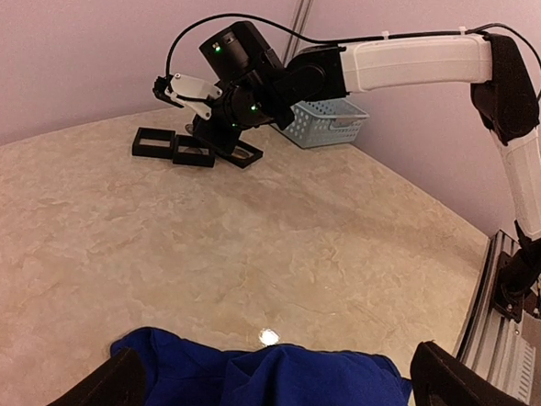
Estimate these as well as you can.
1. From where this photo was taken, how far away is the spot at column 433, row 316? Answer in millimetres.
Depth: 380 millimetres.
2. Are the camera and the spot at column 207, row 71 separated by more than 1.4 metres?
No.
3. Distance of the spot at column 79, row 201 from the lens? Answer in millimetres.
Roughly 384 millimetres from the viewpoint.
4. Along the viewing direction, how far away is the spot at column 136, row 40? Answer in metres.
About 0.539 metres from the camera.
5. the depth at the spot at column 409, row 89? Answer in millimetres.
693 millimetres from the camera.
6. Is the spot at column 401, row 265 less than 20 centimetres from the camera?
No.
